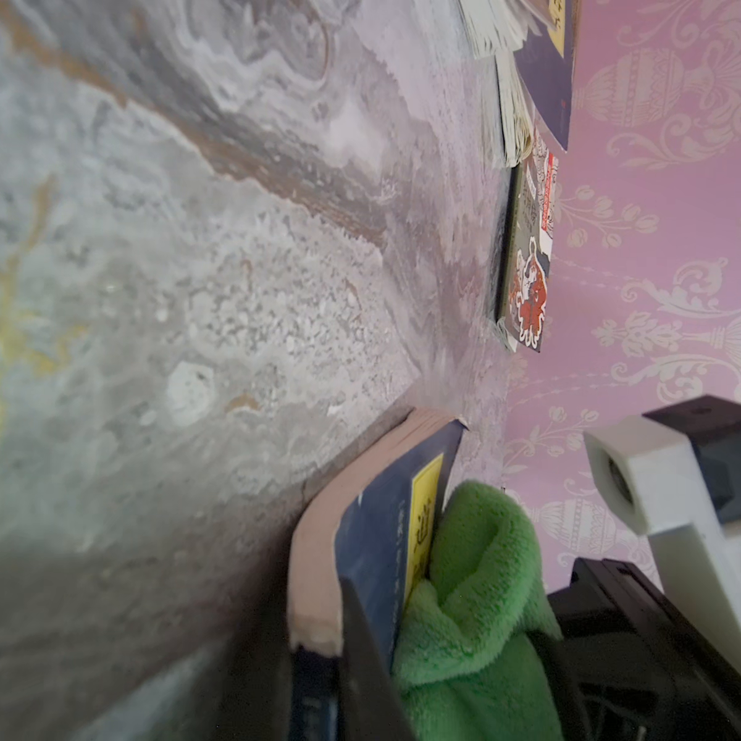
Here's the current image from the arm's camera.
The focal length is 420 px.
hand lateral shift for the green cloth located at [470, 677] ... 0.06 m right
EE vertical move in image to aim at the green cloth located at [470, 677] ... Down
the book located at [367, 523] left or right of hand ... Right
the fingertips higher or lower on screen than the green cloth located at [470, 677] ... Higher
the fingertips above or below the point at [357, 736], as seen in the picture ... Above
